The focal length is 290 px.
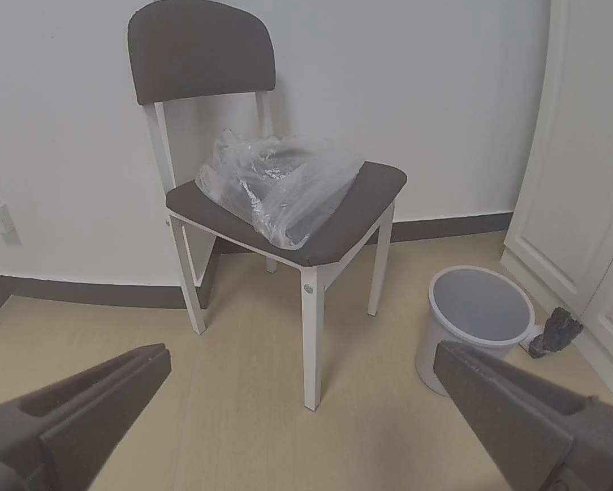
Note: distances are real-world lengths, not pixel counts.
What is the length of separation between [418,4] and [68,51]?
97.2 cm

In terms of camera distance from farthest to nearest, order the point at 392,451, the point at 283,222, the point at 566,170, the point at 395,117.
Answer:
the point at 395,117, the point at 566,170, the point at 392,451, the point at 283,222

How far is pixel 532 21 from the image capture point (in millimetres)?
707

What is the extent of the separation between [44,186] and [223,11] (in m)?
0.651

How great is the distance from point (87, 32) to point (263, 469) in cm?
96.9

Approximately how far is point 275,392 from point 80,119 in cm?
78.4

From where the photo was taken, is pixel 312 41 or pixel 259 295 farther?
pixel 259 295

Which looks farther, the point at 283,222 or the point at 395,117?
the point at 395,117

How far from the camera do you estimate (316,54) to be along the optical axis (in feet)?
2.457

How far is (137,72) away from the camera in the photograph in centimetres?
40.0

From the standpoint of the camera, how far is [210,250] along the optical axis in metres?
0.950

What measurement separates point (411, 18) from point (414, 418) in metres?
1.084

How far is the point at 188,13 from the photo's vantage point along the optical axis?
43.0 cm

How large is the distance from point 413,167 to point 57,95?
1.094 meters

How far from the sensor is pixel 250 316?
0.848m

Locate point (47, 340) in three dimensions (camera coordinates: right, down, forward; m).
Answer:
(-0.769, 0.315, 0.684)

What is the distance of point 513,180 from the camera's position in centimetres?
107.0

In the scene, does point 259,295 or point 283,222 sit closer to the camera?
point 283,222

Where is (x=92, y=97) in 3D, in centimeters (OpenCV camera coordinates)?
(-48.5, -31.7, 50.7)

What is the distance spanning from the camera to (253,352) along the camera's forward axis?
74.6 centimetres

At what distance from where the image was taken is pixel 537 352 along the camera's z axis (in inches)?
25.58

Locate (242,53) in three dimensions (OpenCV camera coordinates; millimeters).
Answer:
(-147, -435, 568)

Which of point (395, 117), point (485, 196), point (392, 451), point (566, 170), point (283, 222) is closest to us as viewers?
point (283, 222)
